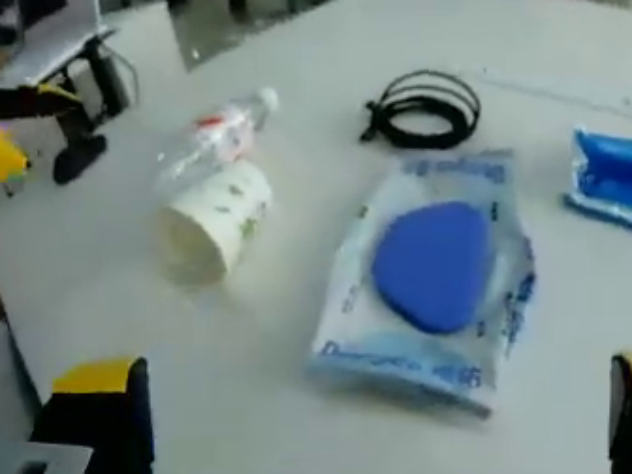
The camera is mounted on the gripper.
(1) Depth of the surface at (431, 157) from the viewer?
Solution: Maybe 32.0 centimeters.
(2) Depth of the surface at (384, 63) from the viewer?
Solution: Maybe 52.4 centimeters.
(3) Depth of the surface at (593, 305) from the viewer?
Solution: Maybe 20.6 centimeters.
